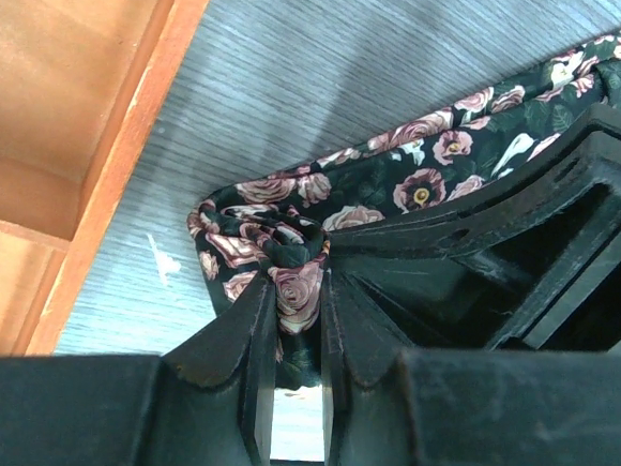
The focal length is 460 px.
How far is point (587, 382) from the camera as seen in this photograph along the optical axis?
0.108 feet

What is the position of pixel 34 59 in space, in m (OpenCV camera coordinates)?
(-0.081, -0.051, 0.134)

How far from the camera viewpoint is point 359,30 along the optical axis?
0.17 m

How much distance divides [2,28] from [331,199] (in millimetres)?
121

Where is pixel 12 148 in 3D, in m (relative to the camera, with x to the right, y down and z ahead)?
(-0.093, -0.026, 0.141)

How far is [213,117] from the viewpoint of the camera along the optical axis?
0.538ft

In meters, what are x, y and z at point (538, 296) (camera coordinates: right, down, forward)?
(0.053, 0.015, 0.108)

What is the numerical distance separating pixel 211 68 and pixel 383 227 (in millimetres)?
80

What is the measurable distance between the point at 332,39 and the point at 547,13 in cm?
10.0

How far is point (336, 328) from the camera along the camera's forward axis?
9.6 centimetres

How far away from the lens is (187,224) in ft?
0.56

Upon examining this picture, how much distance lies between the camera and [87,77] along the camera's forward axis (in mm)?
141

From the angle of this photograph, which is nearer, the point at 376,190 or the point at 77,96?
the point at 77,96

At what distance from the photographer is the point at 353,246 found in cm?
14.9

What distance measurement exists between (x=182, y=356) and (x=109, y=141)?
0.07 meters

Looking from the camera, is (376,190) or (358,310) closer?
(358,310)

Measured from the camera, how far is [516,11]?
0.624 ft

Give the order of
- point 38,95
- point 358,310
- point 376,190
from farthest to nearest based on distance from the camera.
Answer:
1. point 376,190
2. point 38,95
3. point 358,310

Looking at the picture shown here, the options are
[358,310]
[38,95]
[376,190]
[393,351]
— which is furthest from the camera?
[376,190]

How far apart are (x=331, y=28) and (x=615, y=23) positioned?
0.467ft

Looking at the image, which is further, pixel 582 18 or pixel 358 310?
pixel 582 18

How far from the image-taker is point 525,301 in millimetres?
111

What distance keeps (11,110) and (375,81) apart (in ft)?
0.41
